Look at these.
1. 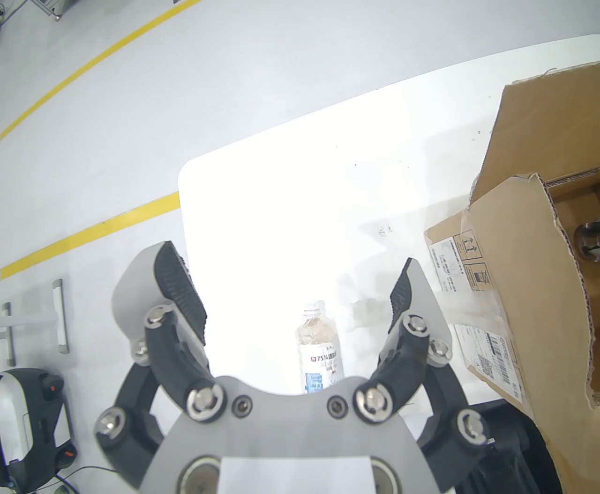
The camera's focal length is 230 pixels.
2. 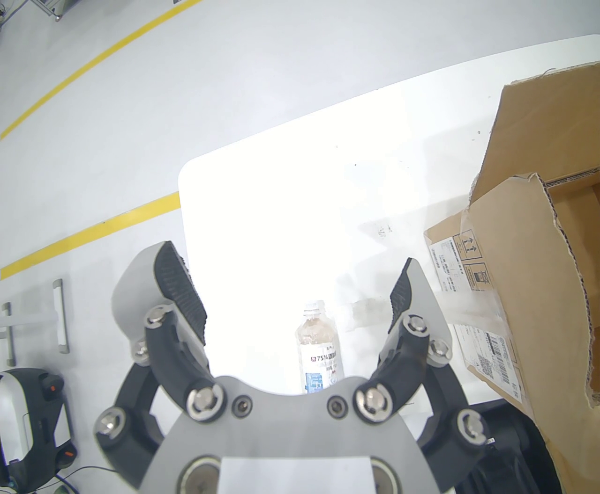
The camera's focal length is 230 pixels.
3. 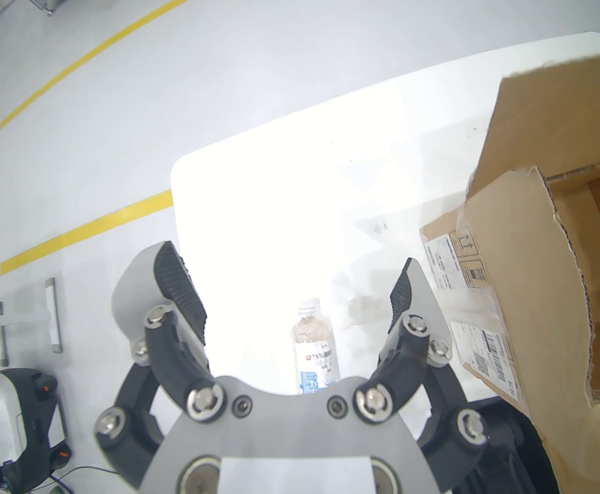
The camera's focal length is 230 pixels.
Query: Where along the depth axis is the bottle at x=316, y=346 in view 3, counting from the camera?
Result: 35.7 centimeters.
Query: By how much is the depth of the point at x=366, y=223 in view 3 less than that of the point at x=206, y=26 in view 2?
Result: 89.4 centimeters.
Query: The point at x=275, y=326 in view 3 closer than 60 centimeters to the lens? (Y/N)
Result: Y.
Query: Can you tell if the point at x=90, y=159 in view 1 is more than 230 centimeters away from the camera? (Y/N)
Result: N.
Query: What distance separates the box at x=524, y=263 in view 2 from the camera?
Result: 14.6 centimeters.
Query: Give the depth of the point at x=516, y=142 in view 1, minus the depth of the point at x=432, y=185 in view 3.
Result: -22.2 centimeters.
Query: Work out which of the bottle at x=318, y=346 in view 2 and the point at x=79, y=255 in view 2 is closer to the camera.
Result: The bottle at x=318, y=346 in view 2.
